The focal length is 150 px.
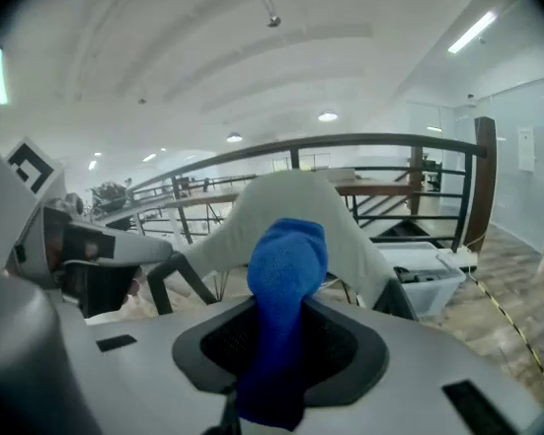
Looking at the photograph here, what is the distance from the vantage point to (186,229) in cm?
168.8

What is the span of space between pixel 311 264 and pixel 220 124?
6.110 metres

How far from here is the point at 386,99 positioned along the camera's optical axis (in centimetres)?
223.2

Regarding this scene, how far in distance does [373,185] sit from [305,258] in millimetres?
369

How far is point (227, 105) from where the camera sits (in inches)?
152.78

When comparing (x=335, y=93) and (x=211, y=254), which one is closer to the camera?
(x=211, y=254)

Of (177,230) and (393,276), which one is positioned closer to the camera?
(393,276)

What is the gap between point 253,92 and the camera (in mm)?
3516

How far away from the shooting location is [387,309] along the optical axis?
175 millimetres

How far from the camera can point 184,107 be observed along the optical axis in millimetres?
3478

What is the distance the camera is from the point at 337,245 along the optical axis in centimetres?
32.9

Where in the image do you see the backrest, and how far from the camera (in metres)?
(223,235), 0.425 metres

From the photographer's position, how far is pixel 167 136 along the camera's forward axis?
3.557m

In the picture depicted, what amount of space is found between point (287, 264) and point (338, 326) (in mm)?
56

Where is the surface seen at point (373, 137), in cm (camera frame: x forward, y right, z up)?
(77.9, 64.1, 52.0)

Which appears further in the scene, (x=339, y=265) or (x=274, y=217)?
(x=274, y=217)

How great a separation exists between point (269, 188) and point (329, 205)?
17.1 centimetres

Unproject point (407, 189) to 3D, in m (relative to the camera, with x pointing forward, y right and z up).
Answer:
(0.323, 0.372, 0.081)
